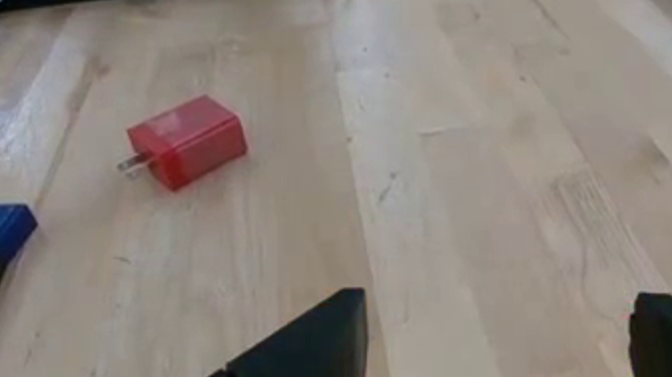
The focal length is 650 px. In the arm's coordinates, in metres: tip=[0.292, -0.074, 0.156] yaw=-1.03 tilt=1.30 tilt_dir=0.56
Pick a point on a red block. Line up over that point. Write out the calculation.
Red block: pixel (188, 138)
Where the gripper would land: below the image
Offset right in the image: about -0.165 m
Offset up in the image: about 0.256 m
Image right, in the arm's axes = (cos(yaw), sin(yaw)) = (cos(-1.03), sin(-1.03)) = (0.515, -0.857)
Image up, in the arm's axes = (-sin(yaw), cos(yaw)) = (0.857, 0.515)
Move = offset right * image right + offset up * image up = -0.165 * (0.515, -0.857) + 0.256 * (0.857, 0.515) = (0.134, 0.273) m
New position = tip + move = (0.292, -0.074) + (0.134, 0.273) = (0.426, 0.199) m
Distance to move = sqrt(0.134^2 + 0.273^2) = 0.304 m
Lined up already (within 0.02 m)? 0.304 >= 0.02, so no
